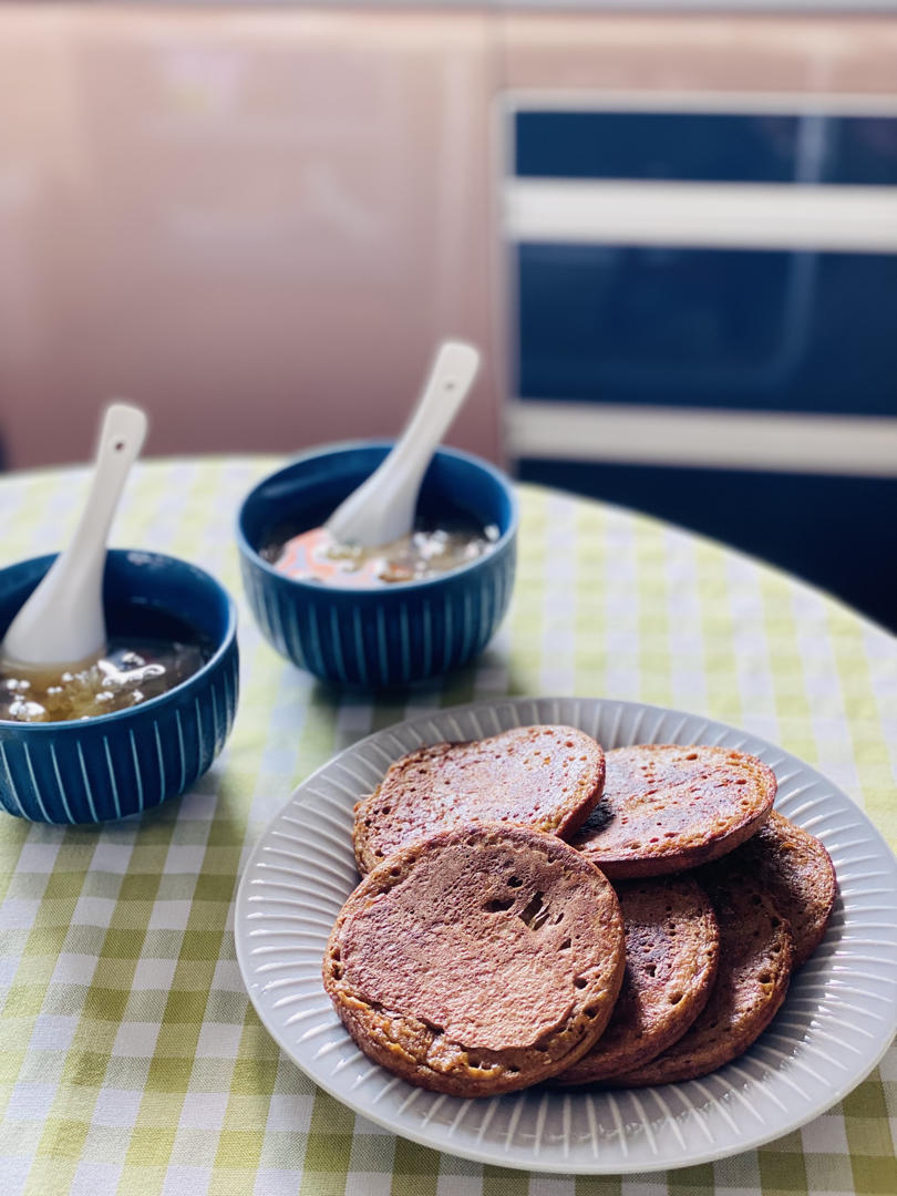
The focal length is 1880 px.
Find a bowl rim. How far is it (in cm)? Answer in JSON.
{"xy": [393, 585], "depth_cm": 77.9}
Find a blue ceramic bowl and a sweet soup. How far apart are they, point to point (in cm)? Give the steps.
Blue ceramic bowl: at (380, 611), depth ≈ 77.1 cm
Sweet soup: at (383, 558), depth ≈ 81.7 cm
Offset across the image ≈ 2.3 cm
Depth offset = 81.7 - 77.1 = 4.6 cm
Distance = √(offset across the image² + depth offset²) = √(2.3² + 4.6²) = 5.1 cm
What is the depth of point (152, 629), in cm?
77.7
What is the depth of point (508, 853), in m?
0.655
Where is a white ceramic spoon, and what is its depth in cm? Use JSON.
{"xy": [408, 456], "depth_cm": 83.6}
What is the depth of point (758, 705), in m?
0.798
